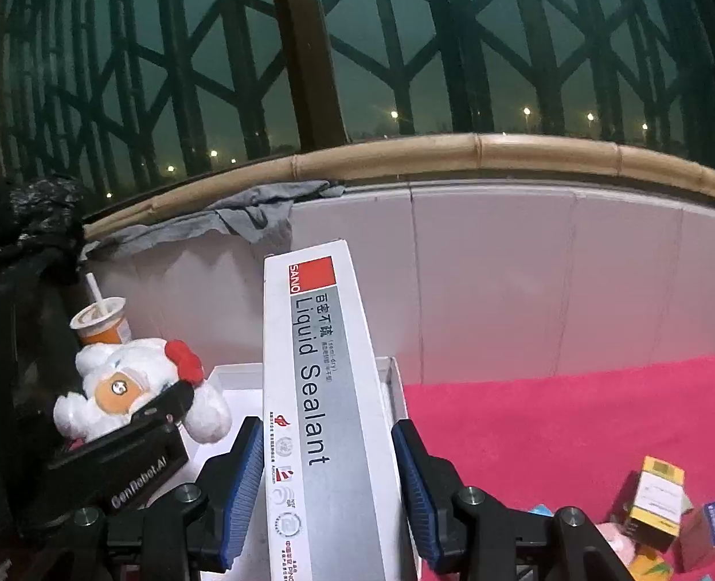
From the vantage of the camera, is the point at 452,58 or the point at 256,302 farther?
the point at 452,58

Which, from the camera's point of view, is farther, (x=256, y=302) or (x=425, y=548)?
(x=256, y=302)

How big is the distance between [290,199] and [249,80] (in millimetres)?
331

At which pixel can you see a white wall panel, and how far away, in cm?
[532, 283], 38.6 cm

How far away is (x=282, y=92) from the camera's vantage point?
536 mm

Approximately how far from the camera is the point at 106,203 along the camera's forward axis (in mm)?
643

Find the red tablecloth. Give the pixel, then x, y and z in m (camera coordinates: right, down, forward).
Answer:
[589,427], at (0.281, 0.149, 0.330)

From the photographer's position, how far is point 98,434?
5.15 inches

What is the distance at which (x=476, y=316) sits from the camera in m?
0.411

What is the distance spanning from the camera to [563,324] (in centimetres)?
39.8

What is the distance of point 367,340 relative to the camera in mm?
125

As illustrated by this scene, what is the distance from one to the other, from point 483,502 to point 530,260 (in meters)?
0.363

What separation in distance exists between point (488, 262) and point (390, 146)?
0.559 ft

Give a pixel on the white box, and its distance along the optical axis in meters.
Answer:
[397, 386], 0.412 meters

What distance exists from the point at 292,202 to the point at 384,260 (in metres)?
0.123

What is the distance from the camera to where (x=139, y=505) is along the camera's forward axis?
9.7 cm

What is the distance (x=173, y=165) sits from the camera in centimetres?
59.8

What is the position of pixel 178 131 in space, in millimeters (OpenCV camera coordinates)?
(-335, -321, 573)

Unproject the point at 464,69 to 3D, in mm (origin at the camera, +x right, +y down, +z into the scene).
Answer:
(184, -373, 488)

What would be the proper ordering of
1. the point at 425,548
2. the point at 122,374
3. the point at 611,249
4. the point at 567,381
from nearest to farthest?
the point at 425,548, the point at 122,374, the point at 611,249, the point at 567,381
